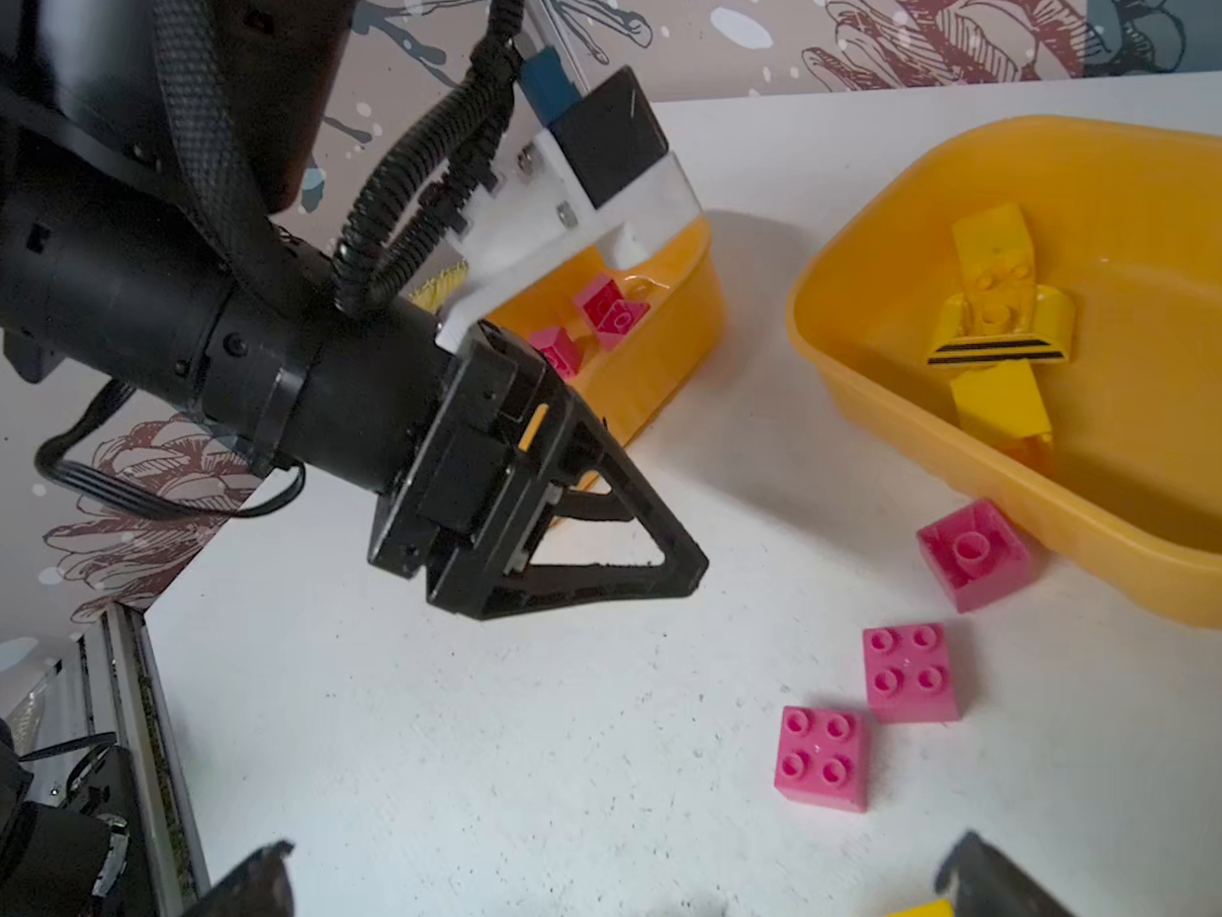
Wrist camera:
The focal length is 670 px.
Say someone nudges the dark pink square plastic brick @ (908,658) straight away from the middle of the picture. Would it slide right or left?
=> right
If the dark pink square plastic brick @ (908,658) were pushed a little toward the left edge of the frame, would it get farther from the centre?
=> no
